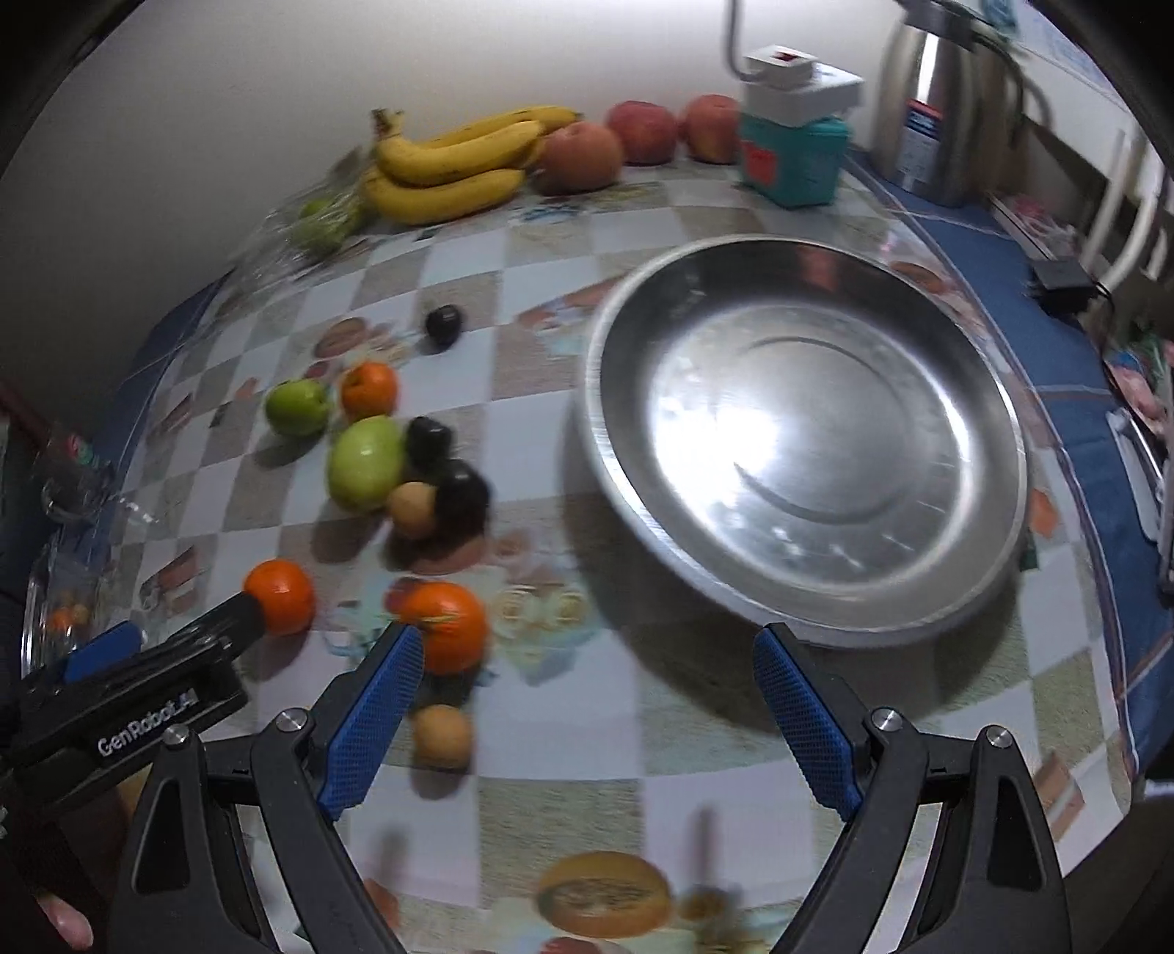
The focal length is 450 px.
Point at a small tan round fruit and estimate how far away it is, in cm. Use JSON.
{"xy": [409, 505], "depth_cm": 19.2}
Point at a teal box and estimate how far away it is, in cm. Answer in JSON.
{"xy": [792, 164], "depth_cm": 25.0}
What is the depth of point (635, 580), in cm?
18.5
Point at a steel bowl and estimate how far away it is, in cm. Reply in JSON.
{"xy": [792, 425], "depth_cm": 20.4}
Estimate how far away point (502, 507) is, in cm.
20.9
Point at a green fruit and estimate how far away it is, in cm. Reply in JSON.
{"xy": [365, 465], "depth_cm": 19.3}
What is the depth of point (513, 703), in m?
0.17
